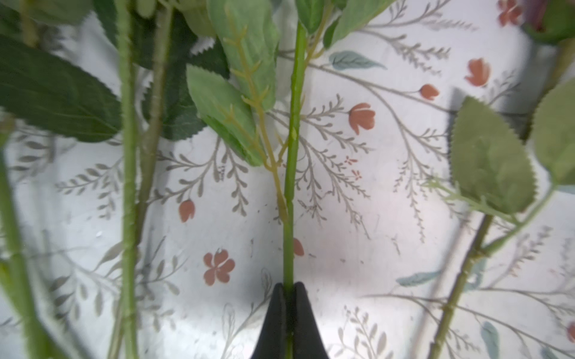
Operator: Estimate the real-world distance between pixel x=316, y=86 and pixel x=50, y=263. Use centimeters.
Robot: That's roughly 15.3 centimeters.
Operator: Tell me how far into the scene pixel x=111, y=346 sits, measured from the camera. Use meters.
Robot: I'd say 0.096 meters.
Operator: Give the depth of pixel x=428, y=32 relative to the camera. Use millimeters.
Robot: I'd estimate 113 millimeters.
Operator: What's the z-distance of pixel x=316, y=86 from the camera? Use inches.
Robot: Estimated at 4.2 inches.
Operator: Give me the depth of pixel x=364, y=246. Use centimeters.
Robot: I'd estimate 10.8 centimeters.
